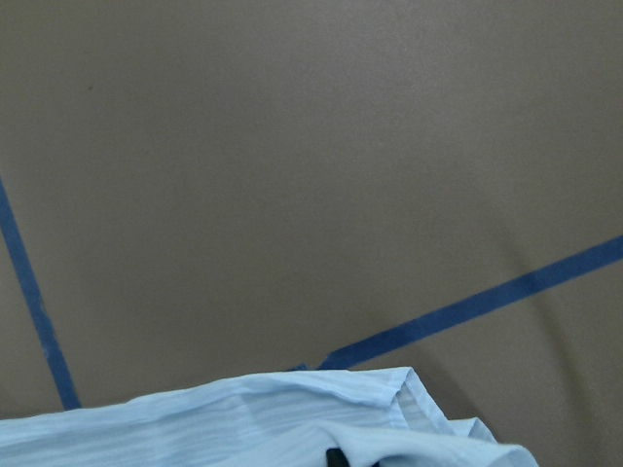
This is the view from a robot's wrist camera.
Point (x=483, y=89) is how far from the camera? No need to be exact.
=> 21 cm
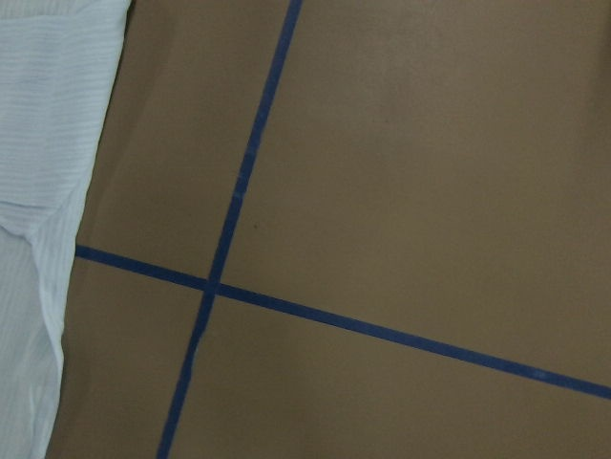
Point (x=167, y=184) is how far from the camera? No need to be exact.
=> 36 cm
